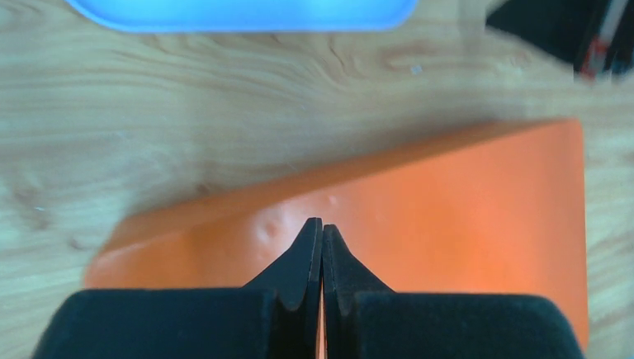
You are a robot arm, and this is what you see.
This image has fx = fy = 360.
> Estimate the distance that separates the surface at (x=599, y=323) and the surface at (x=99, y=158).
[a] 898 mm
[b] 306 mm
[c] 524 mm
c
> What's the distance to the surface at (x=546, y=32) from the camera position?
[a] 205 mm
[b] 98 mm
a
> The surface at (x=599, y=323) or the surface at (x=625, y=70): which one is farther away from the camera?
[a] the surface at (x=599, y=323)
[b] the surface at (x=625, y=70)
a
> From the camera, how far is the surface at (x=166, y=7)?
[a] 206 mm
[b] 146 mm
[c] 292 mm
a
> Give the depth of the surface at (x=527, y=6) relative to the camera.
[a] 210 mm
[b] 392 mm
a
